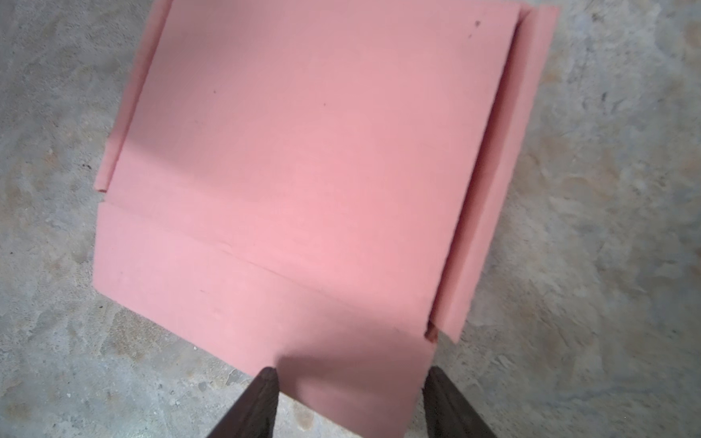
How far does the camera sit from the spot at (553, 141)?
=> It's roughly 11.8 cm from the lens.
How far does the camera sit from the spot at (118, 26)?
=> It's roughly 19.0 cm from the lens.
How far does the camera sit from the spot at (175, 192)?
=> It's roughly 10.9 cm from the lens.
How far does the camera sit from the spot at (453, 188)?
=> It's roughly 8.3 cm from the lens.
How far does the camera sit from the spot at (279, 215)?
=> It's roughly 9.7 cm from the lens.
